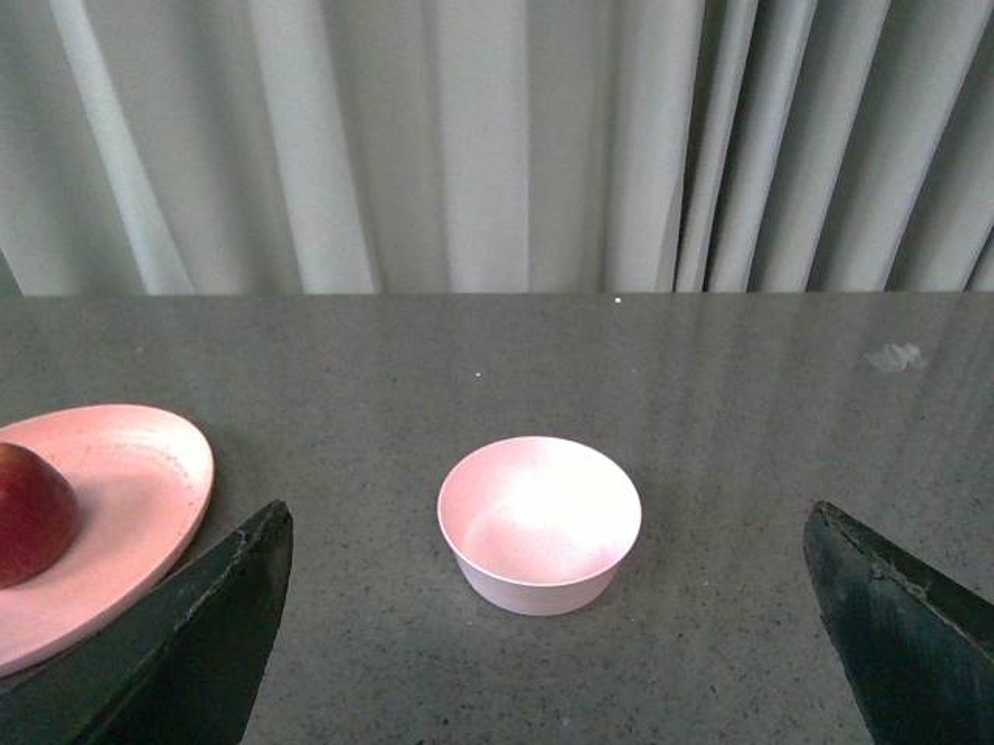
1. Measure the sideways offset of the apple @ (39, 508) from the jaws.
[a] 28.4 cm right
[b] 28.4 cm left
[b] 28.4 cm left
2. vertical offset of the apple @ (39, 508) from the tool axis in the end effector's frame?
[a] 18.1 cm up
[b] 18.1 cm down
[b] 18.1 cm down
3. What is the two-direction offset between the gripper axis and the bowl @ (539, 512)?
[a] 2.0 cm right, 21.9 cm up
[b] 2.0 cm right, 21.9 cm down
[b] 2.0 cm right, 21.9 cm down
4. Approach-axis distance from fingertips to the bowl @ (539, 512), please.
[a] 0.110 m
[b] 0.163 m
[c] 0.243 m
[c] 0.243 m
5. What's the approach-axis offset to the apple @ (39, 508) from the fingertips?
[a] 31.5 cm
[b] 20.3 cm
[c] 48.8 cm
[b] 20.3 cm
